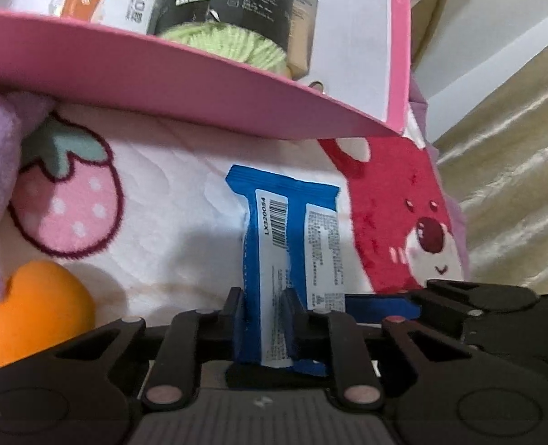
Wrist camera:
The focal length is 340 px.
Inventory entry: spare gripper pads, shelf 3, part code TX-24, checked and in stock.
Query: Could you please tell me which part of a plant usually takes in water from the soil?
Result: The roots
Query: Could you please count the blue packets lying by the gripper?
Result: There is one blue packet by the gripper.
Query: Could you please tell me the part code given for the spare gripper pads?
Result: The part code for the spare gripper pads is TX-24.
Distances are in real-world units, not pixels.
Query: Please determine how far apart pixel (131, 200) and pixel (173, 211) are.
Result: It's about 0.022 m.
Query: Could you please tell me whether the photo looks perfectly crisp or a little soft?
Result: The photo looks a little soft, with fine details somewhat blurred.
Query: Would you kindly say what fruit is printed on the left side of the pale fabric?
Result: A strawberry
